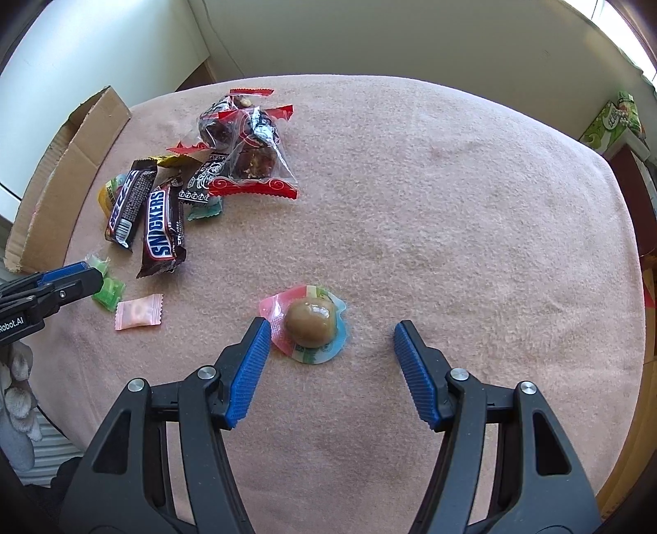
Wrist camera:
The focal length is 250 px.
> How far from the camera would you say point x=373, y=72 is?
Point x=373, y=72 has a depth from the camera of 53.1 centimeters.
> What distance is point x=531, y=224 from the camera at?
In camera coordinates, point x=531, y=224 has a depth of 13.2 centimeters.
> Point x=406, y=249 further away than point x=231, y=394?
yes
